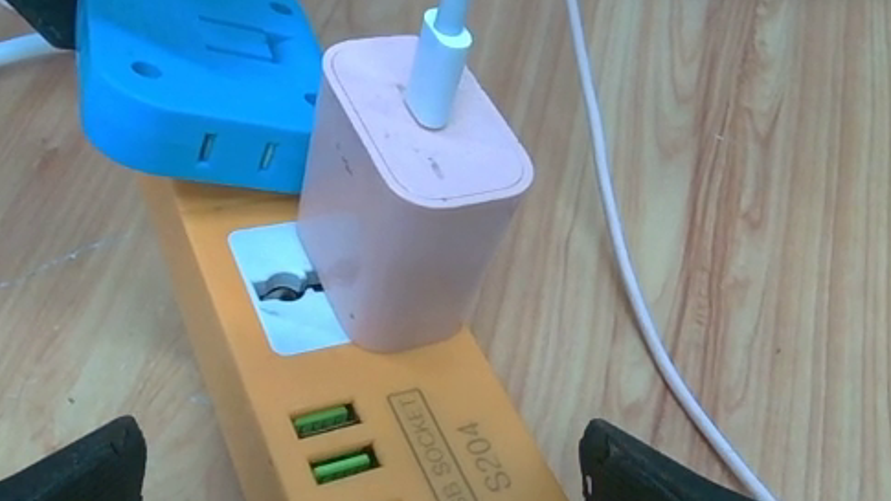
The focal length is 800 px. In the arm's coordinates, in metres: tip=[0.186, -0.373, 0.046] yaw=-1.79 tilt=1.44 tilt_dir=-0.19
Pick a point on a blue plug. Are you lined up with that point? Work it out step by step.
Blue plug: at (201, 52)
Where the gripper would land, going straight down: (359, 429)
Gap right in the picture ≈ -0.028 m
Gap up in the picture ≈ 0.072 m
Picture right, in the arm's axes = (cos(yaw), sin(yaw)) = (cos(-1.79), sin(-1.79)) = (-0.217, -0.976)
Picture up, in the arm's axes = (-sin(yaw), cos(yaw)) = (0.976, -0.217)
Move = gap right × picture right + gap up × picture up = -0.028 × (-0.217, -0.976) + 0.072 × (0.976, -0.217) = (0.076, 0.012) m
Goal = tip + move = (0.186, -0.373) + (0.076, 0.012) = (0.262, -0.361) m
Distance to move = √(0.076² + 0.012²) = 0.077 m
Lined up (within 0.02 m)? 0.077 ≥ 0.02, so no
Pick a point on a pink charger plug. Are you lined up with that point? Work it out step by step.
Pink charger plug: at (410, 193)
Where the gripper would land, going straight down: (359, 429)
Gap right in the picture ≈ 0.016 m
Gap up in the picture ≈ 0.020 m
Picture right, in the arm's axes = (cos(yaw), sin(yaw)) = (cos(-1.79), sin(-1.79)) = (-0.217, -0.976)
Picture up, in the arm's axes = (-sin(yaw), cos(yaw)) = (0.976, -0.217)
Move = gap right × picture right + gap up × picture up = 0.016 × (-0.217, -0.976) + 0.020 × (0.976, -0.217) = (0.016, -0.020) m
Goal = tip + move = (0.186, -0.373) + (0.016, -0.020) = (0.202, -0.393) m
Distance to move = √(0.016² + (-0.020)²) = 0.026 m
Lined up (within 0.02 m)? 0.026 ≥ 0.02, so no
